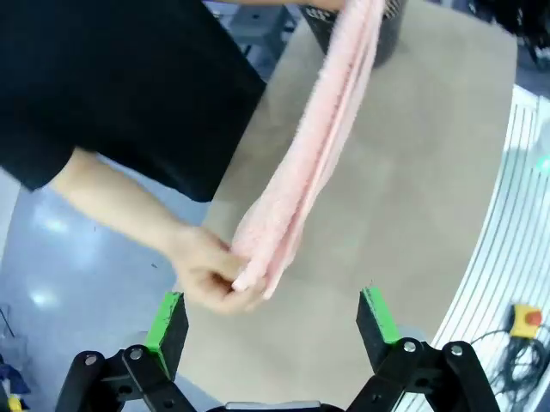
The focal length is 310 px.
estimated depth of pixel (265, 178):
72.4 centimetres
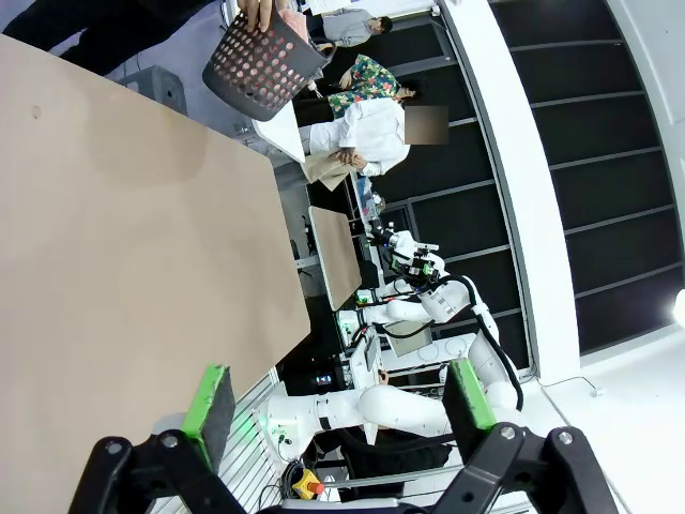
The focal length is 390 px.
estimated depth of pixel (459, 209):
472.2 centimetres
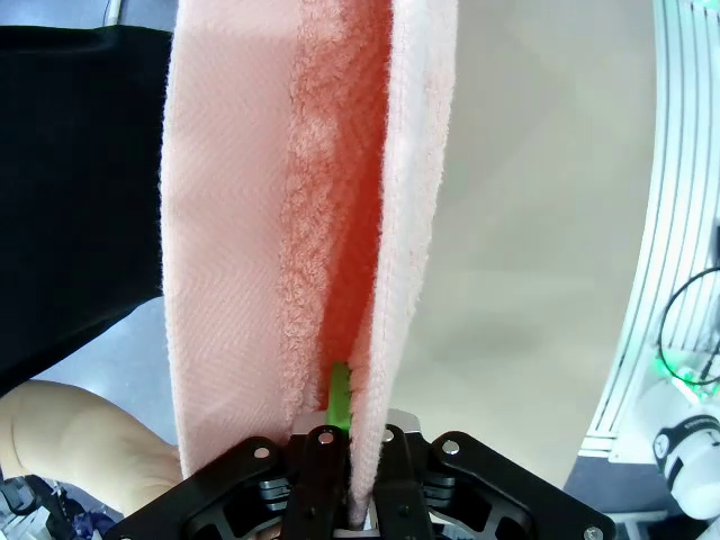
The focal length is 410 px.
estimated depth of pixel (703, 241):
49.5 centimetres
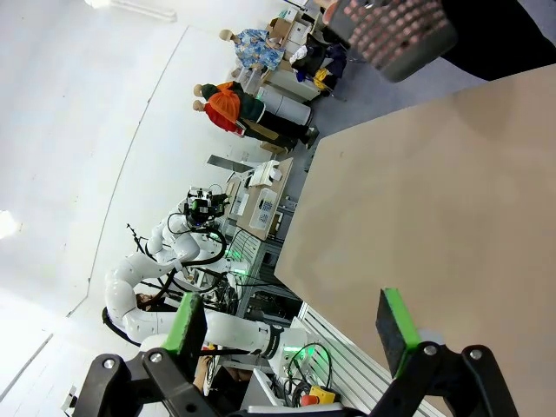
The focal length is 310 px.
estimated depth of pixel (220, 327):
98.1 centimetres
